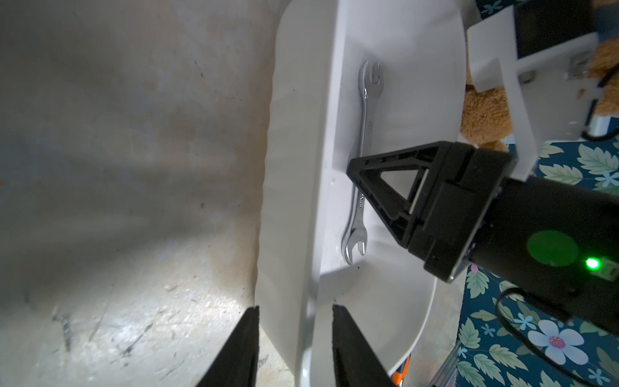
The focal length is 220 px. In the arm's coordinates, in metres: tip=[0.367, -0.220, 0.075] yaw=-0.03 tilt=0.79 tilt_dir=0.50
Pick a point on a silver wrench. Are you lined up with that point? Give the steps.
Silver wrench: pixel (367, 124)
Spot straight below the gripper: (296, 310)
Gap right in the image ≈ 0.115 m
Gap up in the image ≈ 0.097 m
Image right, in the arm's axes = (cos(yaw), sin(yaw)) = (cos(-0.03), sin(-0.03)) = (1.000, -0.030)
Image up, in the arm's axes = (-sin(yaw), cos(yaw)) = (0.030, 1.000)
Move = gap right × image right + gap up × image up = 0.115 × (1.000, -0.030) + 0.097 × (0.030, 1.000) = (0.118, 0.094) m
New position = tip + move = (0.367, -0.220) + (0.118, 0.094) = (0.485, -0.126) m
Distance to move = √(0.118² + 0.094²) = 0.151 m
Lined up (within 0.02 m)? 0.151 ≥ 0.02, so no
